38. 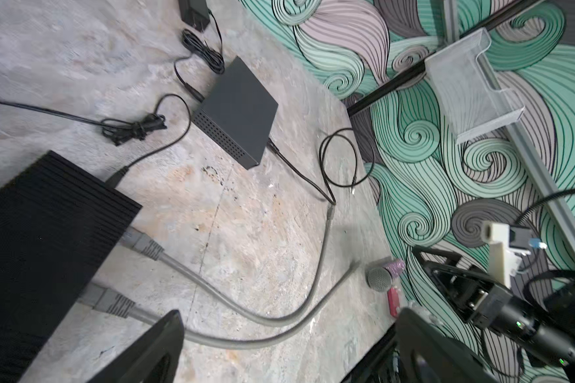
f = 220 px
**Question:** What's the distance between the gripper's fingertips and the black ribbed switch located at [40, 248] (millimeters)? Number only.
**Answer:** 152

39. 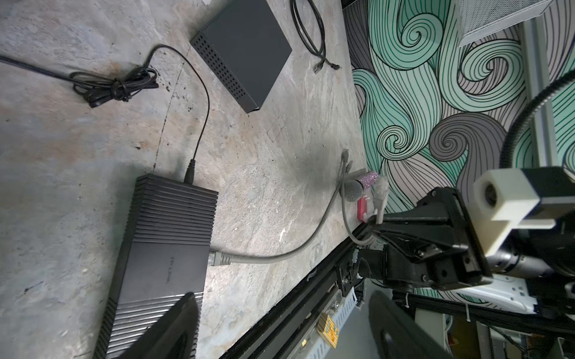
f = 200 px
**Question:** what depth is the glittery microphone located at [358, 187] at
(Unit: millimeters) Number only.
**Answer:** 475

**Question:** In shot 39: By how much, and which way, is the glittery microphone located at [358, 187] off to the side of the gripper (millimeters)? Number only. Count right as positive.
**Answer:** 182

